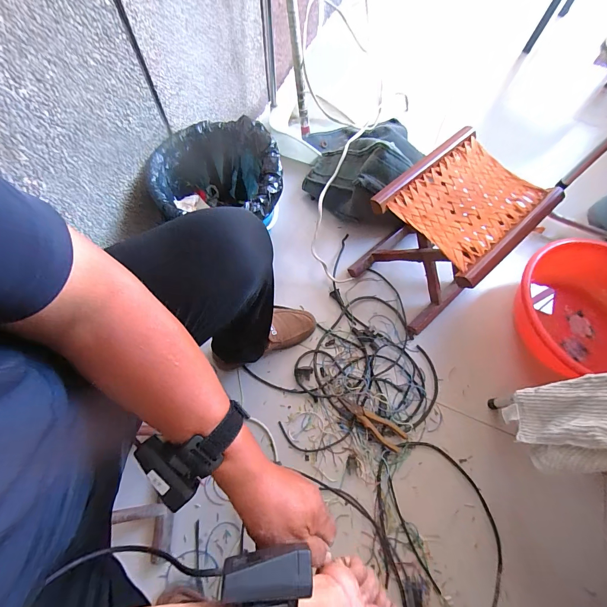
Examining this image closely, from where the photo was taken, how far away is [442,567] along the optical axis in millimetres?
637

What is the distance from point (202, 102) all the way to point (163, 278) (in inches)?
24.93

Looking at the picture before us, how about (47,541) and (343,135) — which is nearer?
(47,541)

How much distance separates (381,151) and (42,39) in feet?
2.06

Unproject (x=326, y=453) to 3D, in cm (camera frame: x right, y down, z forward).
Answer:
(5.0, 33.2, 71.7)

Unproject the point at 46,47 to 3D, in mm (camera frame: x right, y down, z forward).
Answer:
(-370, -368, 465)

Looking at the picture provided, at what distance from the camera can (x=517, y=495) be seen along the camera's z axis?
682 mm

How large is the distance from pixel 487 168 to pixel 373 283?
36.7 centimetres

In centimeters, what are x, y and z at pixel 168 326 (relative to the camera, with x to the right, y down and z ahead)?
(-11.6, 2.0, 28.0)

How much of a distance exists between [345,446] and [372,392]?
0.14 m

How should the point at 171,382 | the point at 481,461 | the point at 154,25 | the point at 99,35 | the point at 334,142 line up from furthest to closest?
the point at 334,142 → the point at 481,461 → the point at 154,25 → the point at 99,35 → the point at 171,382

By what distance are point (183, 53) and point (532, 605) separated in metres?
1.32

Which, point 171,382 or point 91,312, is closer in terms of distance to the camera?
point 91,312

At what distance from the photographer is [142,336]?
0.26 metres

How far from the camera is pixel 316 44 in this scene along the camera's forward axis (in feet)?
3.87

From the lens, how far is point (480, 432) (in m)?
0.74

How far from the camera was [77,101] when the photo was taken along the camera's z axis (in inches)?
21.02

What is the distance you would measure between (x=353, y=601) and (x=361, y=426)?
45.5cm

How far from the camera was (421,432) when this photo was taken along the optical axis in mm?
736

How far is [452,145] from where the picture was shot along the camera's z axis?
2.217ft

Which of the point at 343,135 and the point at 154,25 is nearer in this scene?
the point at 154,25

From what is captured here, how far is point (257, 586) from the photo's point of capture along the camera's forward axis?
0.24 metres

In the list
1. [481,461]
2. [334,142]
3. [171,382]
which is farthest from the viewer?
[334,142]
